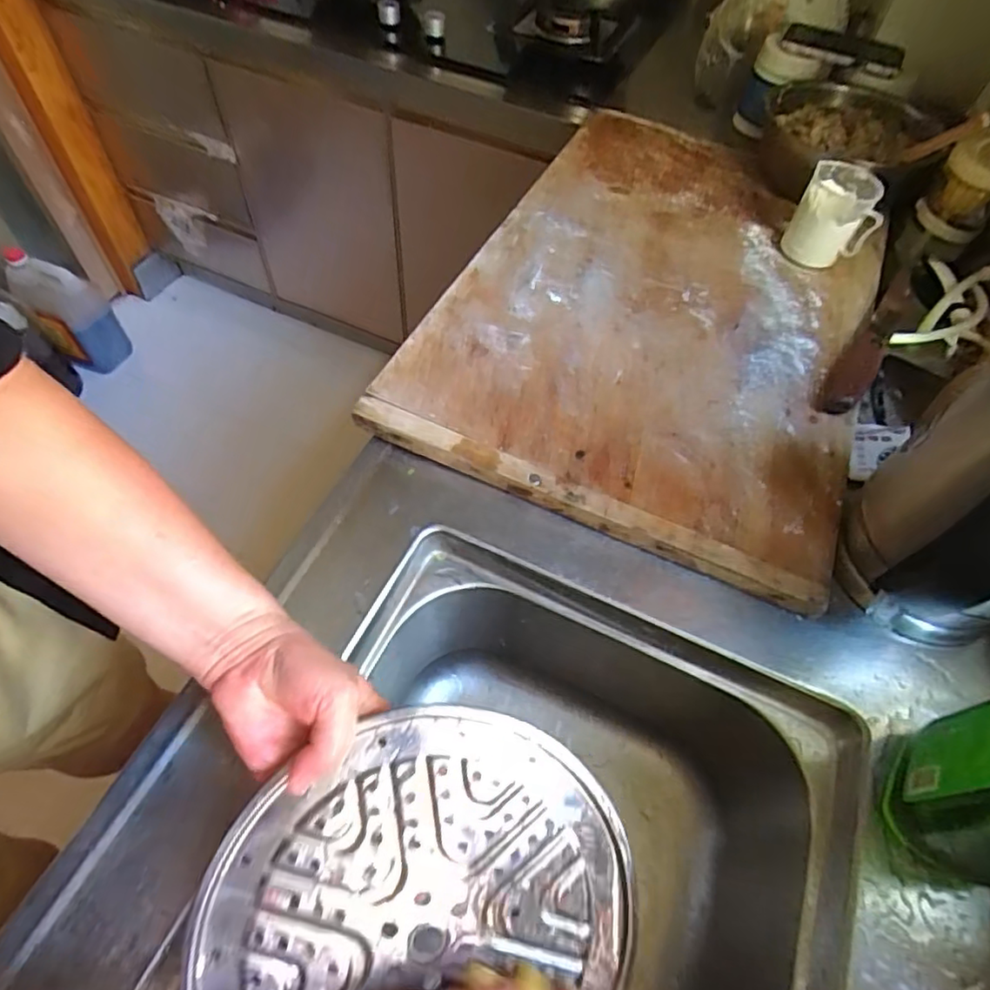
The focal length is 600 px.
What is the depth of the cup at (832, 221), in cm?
70.2
